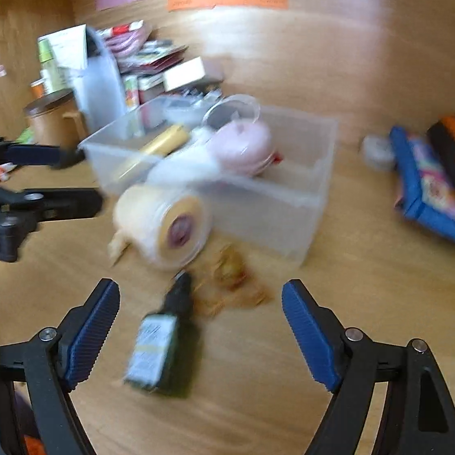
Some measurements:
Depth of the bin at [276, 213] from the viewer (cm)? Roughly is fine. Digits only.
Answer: 18
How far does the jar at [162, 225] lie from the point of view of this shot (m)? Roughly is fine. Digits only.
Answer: 0.18
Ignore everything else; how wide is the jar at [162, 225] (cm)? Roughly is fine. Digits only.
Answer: 6
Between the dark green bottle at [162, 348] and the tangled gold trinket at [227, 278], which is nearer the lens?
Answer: dark green bottle
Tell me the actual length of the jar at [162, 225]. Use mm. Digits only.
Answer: 91
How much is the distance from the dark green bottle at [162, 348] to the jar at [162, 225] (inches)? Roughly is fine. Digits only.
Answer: 3
